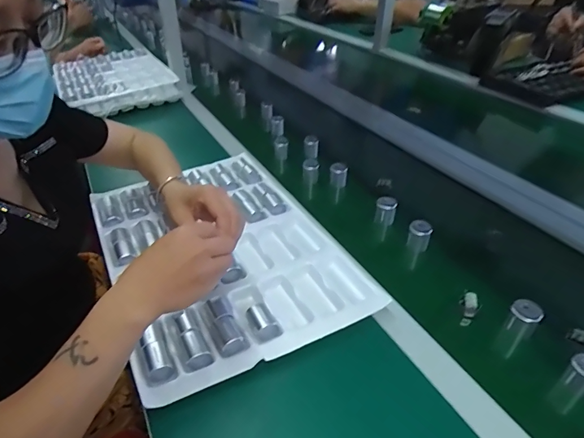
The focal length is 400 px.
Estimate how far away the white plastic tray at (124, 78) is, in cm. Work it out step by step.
Edges: (58, 95), (172, 72)
Real size ≈ 33.8 cm
Apparent size = sqrt((172 - 58)^2 + (95 - 72)^2) = 116 px
Distance from the camera = focal length * real size / apparent size = 400 * 33.8 / 116 = 116.6 cm
